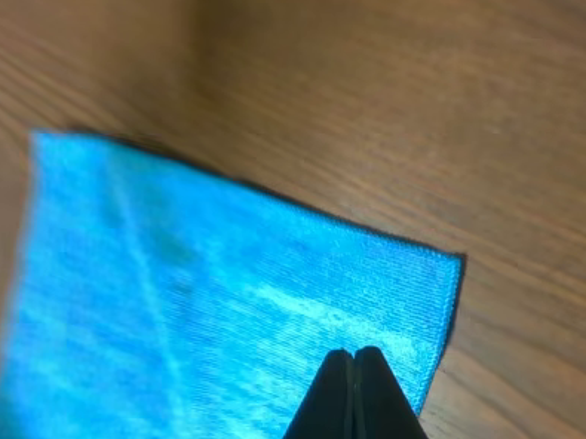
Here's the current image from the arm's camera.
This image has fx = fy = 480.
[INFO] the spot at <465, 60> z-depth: 229 mm
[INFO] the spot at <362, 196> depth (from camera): 256 mm
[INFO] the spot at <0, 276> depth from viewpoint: 383 mm
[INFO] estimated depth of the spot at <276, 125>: 277 mm
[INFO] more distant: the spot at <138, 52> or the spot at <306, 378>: The spot at <138, 52>
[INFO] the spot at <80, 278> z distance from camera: 346 mm
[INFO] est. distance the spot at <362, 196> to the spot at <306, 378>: 107 mm
